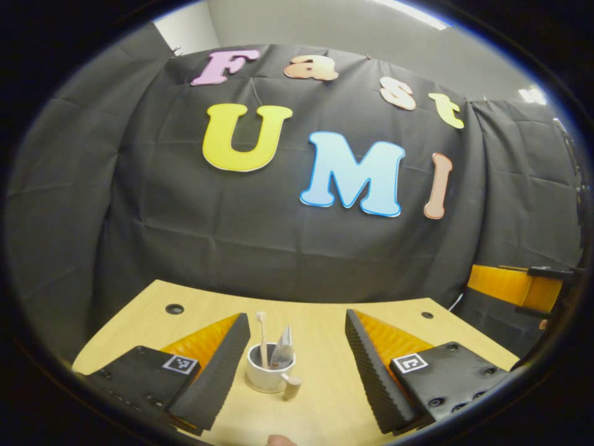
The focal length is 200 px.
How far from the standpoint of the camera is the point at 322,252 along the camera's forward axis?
2.540 feet

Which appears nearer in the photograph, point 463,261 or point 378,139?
point 378,139

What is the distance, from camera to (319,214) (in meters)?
0.75

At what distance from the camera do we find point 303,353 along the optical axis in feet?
1.29

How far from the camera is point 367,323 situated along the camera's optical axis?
4.50 inches

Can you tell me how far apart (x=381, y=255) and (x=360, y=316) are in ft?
2.44

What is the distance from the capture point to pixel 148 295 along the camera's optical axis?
481 mm

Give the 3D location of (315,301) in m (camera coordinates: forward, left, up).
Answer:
(0.801, -0.082, -0.388)

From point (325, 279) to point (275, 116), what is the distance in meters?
0.79

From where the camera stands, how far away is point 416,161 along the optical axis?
0.74m

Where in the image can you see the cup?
[267, 375]

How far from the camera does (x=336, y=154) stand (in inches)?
28.60

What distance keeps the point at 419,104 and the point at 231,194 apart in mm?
1051

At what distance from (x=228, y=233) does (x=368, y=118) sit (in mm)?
806

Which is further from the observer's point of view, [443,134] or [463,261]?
[463,261]

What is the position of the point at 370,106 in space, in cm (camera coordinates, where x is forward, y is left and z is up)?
(69.9, -32.6, 59.6)

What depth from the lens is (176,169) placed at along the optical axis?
2.263 feet
